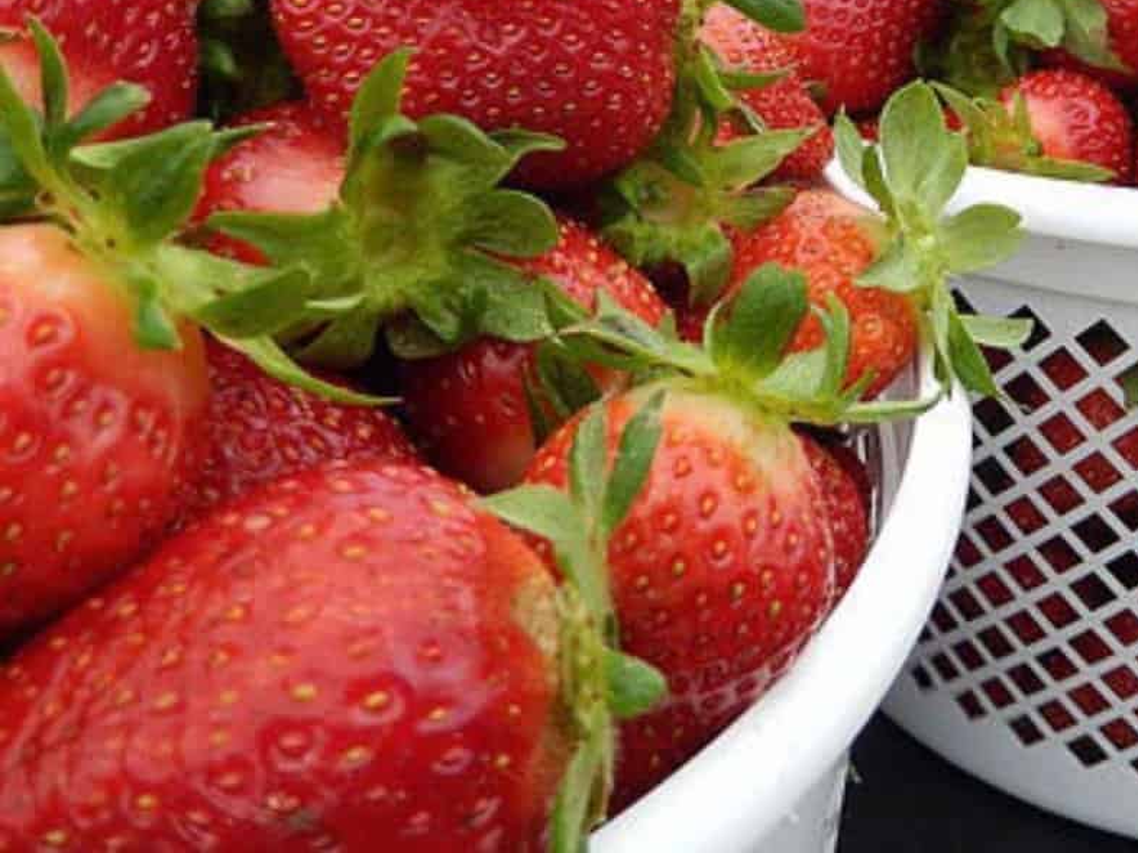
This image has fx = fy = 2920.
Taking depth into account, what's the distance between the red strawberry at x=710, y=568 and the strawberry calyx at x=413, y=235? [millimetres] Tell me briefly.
About 49 millimetres, straight-line.

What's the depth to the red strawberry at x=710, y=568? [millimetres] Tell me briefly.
The depth is 274 millimetres.

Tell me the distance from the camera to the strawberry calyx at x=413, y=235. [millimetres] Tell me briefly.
The strawberry calyx at x=413, y=235 sits about 298 millimetres away.

